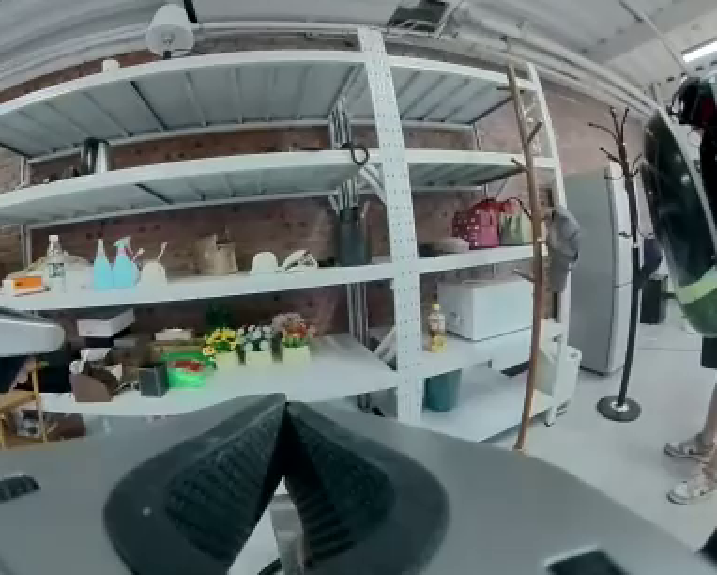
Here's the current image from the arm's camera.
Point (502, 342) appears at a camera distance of 52 inches.
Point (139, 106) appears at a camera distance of 35 inches.
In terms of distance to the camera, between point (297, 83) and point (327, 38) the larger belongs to point (327, 38).
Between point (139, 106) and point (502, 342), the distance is 79 inches.
